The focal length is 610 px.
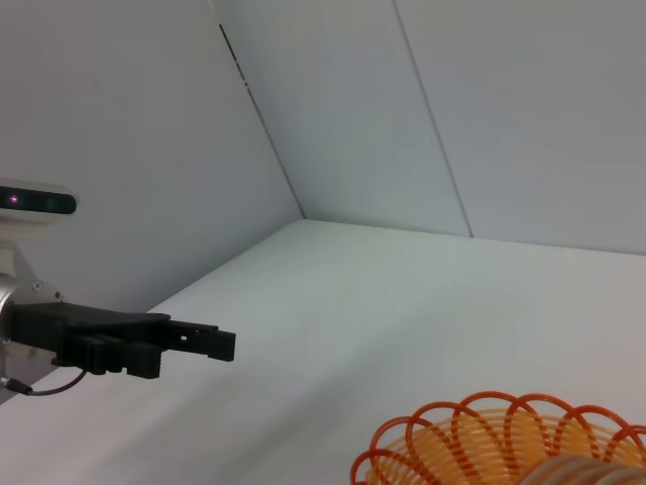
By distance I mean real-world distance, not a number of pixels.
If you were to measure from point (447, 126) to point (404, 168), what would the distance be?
10.0cm

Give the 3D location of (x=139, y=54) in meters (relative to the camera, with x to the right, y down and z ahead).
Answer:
(-0.261, -0.261, 0.847)

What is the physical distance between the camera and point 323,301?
669 millimetres

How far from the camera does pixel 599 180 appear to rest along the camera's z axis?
48.9 centimetres

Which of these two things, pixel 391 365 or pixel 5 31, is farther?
pixel 5 31

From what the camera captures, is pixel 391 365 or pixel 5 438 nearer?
pixel 391 365

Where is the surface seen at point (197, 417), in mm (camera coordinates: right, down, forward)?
(-121, 159, 562)

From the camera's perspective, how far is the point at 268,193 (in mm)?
971

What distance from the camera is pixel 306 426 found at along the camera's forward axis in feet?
1.582

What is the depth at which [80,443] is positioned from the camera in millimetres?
612

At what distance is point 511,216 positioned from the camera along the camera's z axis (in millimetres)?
588

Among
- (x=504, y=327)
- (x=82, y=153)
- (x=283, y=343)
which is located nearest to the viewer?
(x=504, y=327)

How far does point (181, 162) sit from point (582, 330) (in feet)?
2.060

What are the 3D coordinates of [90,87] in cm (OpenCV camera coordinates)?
(-31.8, -20.8, 81.9)

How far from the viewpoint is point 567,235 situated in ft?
1.793

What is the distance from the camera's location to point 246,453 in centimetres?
48.5

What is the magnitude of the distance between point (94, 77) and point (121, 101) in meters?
0.045

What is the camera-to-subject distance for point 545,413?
387 millimetres

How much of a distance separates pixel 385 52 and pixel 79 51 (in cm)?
43.3

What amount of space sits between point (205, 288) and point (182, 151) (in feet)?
0.667

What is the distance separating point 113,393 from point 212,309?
0.521ft

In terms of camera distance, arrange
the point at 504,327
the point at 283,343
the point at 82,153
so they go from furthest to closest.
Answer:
the point at 82,153 → the point at 283,343 → the point at 504,327

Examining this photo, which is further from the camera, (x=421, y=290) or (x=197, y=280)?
(x=197, y=280)
